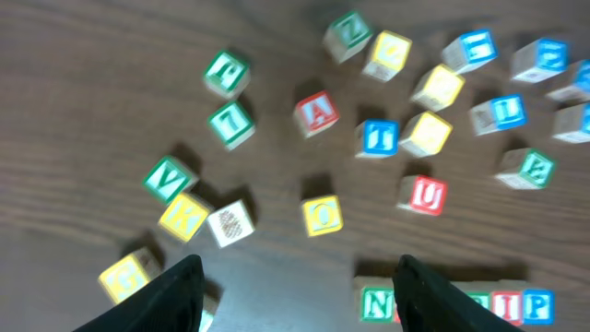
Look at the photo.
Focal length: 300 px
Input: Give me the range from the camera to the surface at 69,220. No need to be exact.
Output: 0.27 m
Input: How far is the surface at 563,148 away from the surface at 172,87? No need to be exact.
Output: 0.41 m
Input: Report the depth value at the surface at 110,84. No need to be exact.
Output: 0.28 m
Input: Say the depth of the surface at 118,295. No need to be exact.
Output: 0.24 m
